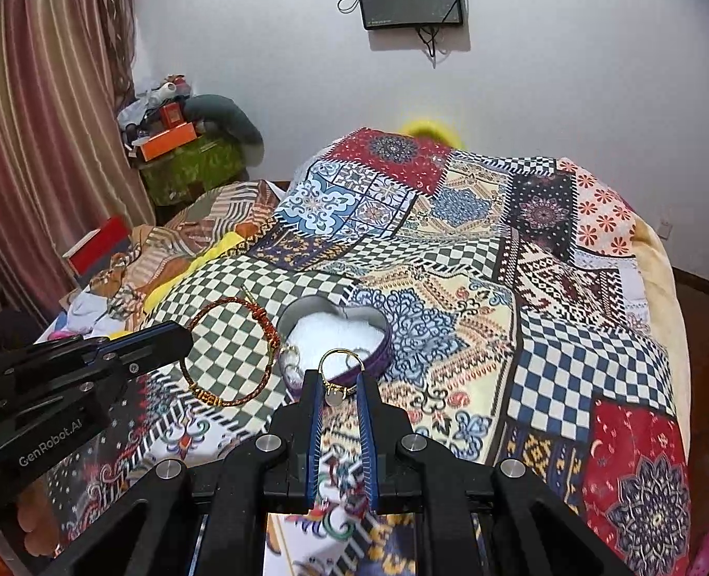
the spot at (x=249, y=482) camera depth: 61 millimetres
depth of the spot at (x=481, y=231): 480 millimetres
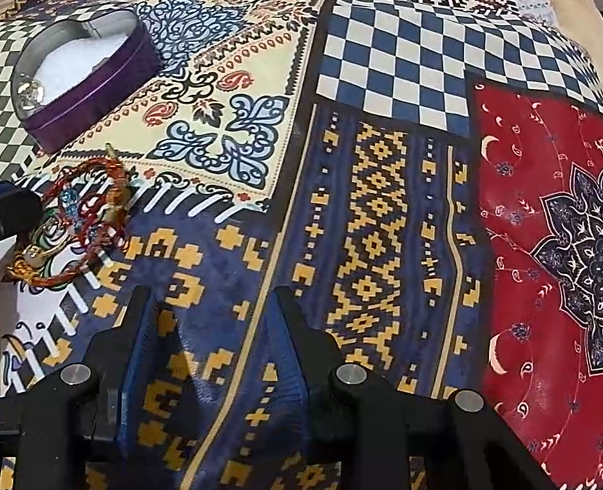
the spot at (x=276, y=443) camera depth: 100 millimetres
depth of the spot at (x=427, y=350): 129 millimetres
